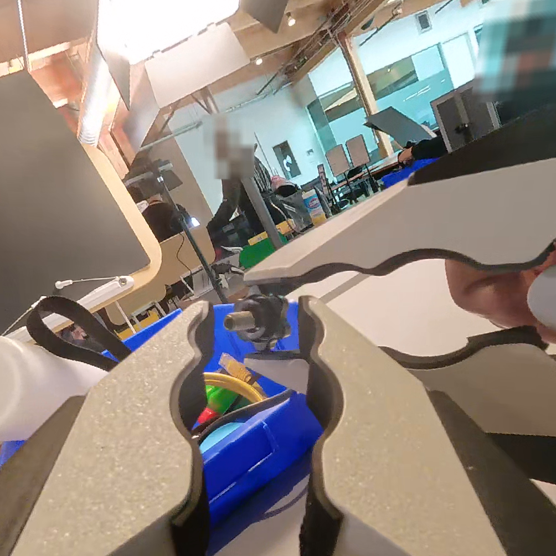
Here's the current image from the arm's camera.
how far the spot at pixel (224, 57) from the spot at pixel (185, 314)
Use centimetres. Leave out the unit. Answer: 80.1
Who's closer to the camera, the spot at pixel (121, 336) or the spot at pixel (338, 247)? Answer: spot at pixel (338, 247)
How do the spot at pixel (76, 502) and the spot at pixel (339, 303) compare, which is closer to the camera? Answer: spot at pixel (76, 502)
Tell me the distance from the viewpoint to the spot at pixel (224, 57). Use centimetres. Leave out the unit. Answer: 82.8
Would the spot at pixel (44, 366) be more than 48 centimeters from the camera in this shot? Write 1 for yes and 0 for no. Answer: 0
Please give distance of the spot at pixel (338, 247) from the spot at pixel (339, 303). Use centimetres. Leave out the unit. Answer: 50.4
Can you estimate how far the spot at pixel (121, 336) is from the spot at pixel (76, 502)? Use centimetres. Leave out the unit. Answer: 195.7
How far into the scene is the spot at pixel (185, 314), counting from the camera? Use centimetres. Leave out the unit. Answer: 12.2
